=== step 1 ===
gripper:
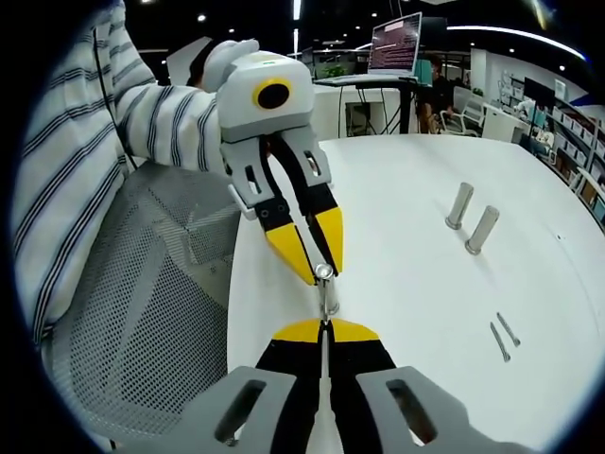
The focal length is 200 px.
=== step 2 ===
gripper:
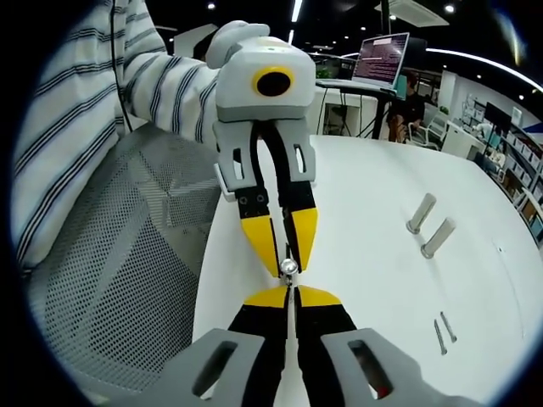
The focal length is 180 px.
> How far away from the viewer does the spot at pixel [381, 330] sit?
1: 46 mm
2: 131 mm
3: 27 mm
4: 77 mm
2
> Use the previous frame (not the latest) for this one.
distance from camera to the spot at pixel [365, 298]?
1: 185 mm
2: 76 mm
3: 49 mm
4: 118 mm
1
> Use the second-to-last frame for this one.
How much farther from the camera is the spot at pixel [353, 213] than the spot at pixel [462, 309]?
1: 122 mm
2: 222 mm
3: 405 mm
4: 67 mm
1
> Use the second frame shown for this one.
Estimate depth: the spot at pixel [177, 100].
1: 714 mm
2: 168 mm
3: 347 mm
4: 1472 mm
2
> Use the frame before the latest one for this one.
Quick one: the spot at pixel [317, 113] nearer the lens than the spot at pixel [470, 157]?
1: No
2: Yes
1
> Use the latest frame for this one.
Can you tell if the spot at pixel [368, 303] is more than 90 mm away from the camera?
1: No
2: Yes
2
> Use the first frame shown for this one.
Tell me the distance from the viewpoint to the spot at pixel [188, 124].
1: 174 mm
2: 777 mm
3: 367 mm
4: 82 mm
1
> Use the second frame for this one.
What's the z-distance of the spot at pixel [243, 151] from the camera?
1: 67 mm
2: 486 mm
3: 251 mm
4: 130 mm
4
